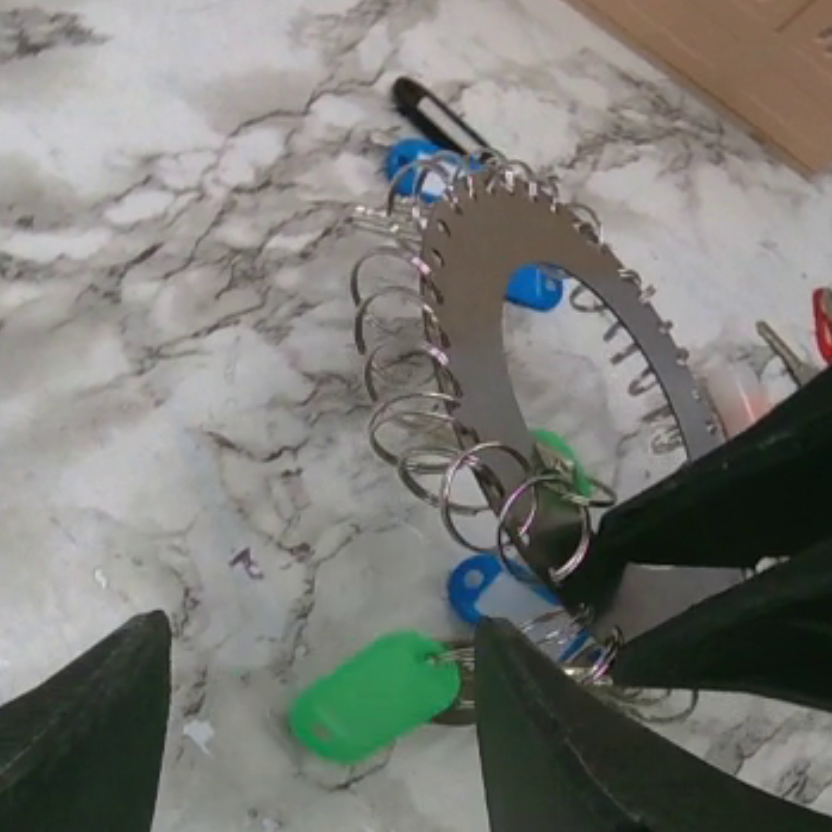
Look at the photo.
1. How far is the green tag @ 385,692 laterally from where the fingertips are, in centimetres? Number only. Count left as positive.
-1.2
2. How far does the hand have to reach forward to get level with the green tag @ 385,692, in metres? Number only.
0.024
